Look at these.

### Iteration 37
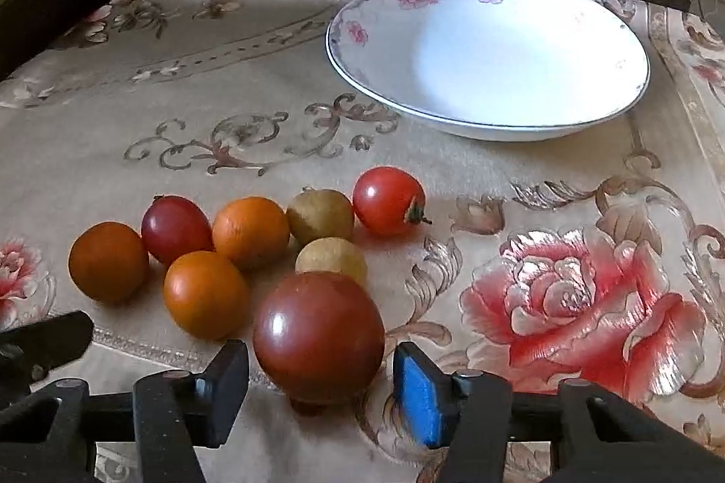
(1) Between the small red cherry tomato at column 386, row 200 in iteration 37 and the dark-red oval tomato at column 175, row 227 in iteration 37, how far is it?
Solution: 8.6 centimetres

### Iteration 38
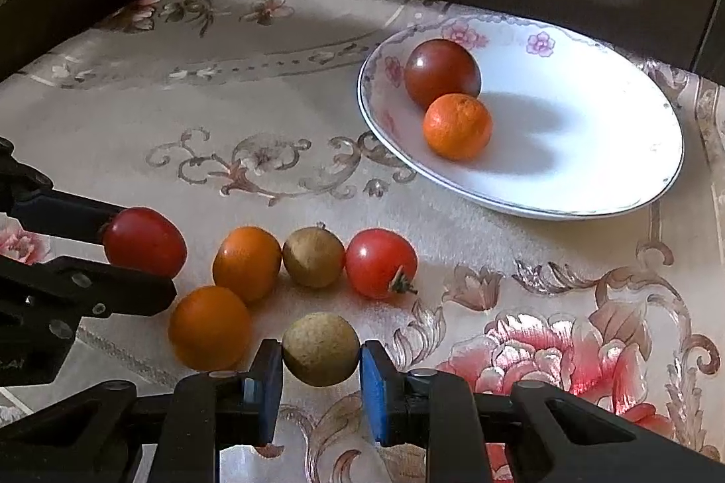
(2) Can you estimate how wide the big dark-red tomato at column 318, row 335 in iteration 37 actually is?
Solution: 4.1 centimetres
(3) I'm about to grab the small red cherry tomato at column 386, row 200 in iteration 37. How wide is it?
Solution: 3.0 centimetres
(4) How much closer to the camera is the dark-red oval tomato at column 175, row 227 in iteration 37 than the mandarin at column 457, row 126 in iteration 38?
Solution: 3.6 centimetres
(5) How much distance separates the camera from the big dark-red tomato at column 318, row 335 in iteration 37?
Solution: 14.2 centimetres
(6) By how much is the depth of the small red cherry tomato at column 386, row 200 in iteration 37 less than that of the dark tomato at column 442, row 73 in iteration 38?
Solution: 5.5 centimetres
